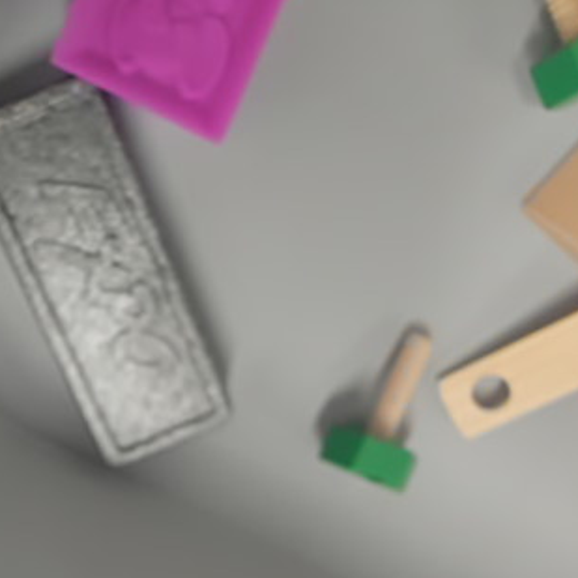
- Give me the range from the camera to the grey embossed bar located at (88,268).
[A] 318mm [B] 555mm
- A
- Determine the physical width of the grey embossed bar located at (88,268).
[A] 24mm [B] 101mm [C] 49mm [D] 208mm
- C
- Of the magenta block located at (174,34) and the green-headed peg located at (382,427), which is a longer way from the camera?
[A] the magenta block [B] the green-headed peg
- B
